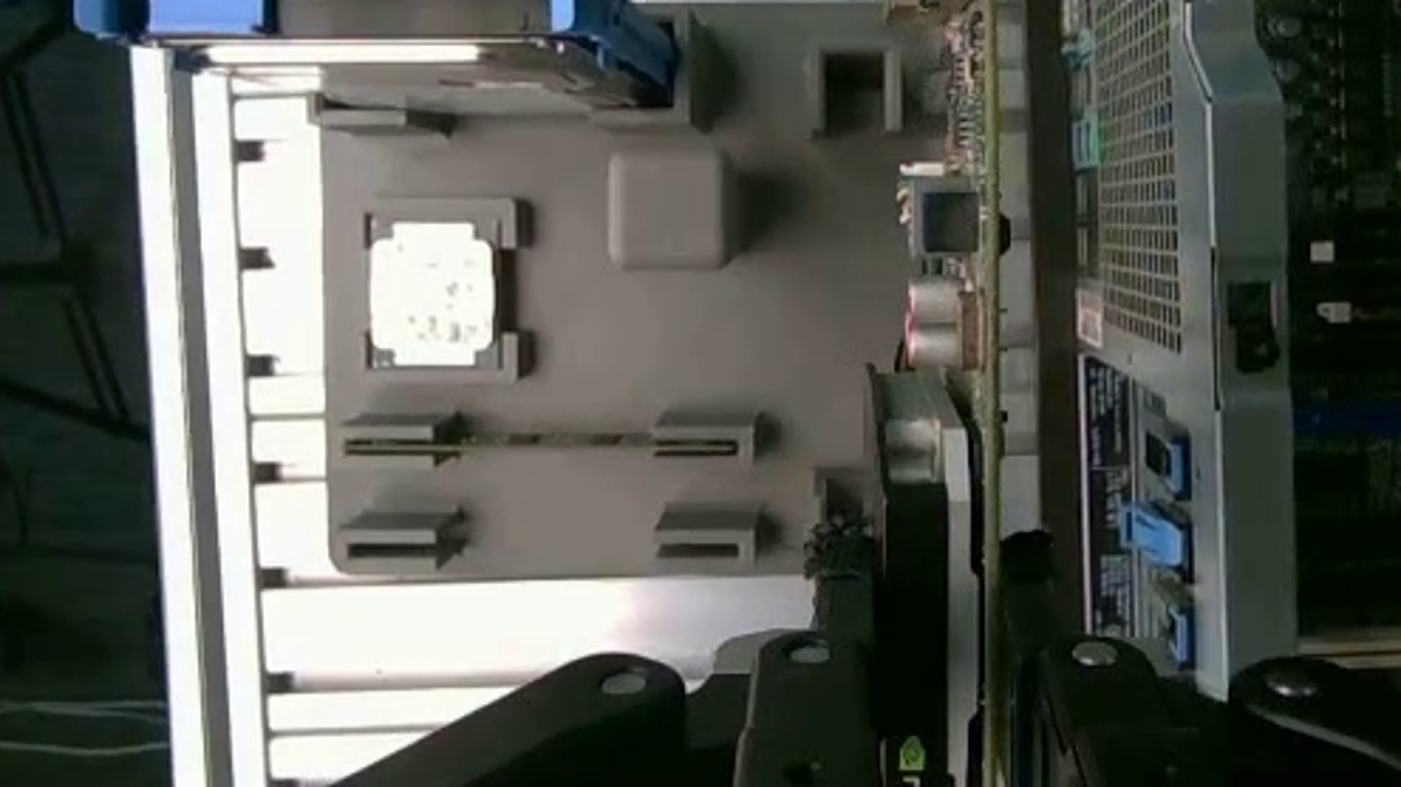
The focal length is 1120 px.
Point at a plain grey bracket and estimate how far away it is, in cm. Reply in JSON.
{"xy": [377, 539], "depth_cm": 38.2}
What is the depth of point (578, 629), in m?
0.413
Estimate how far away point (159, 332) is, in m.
0.410
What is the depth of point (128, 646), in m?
1.278
